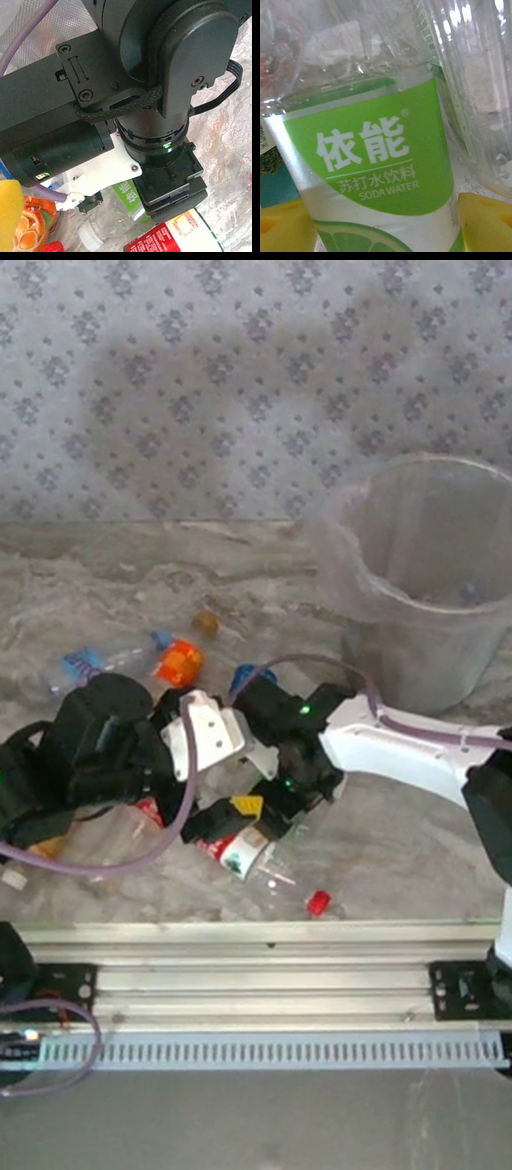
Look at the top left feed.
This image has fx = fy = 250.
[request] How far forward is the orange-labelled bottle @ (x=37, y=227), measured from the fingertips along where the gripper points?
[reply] I'd say 13 cm.
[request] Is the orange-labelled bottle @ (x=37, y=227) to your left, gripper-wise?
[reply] yes
